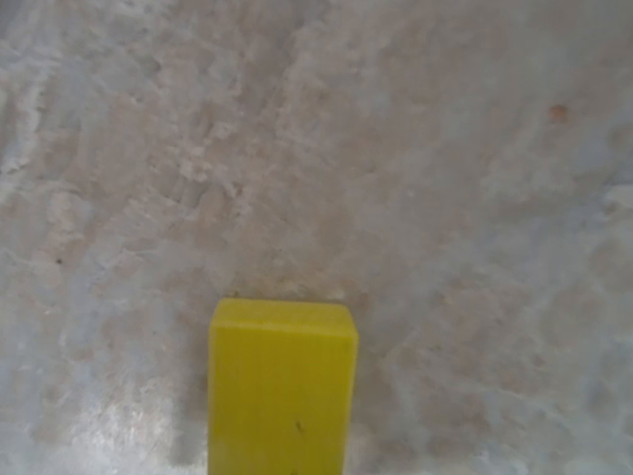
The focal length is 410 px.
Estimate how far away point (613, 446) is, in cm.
10.1
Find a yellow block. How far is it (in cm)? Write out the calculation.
Position in the image: (280, 346)
Edge pixels: (208, 454), (343, 457)
Size in pixels = √((343 - 208)² + (457 - 454)²) = 135 px
Physical size ≈ 2.8 cm
Depth = focal length × physical size / size in pixels = 410 × 2.8 / 135 = 8.5 cm
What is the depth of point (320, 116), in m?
0.085
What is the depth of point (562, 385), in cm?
9.7
